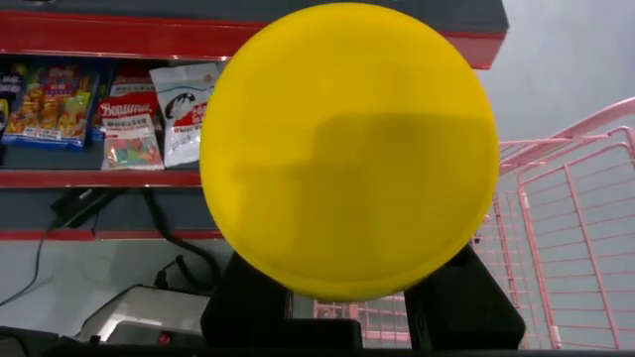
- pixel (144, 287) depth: 920 mm
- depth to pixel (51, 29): 321 mm
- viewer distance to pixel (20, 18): 314 mm
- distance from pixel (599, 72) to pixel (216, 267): 1924 mm
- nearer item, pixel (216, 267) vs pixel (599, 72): pixel (216, 267)
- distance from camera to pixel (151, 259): 1096 mm
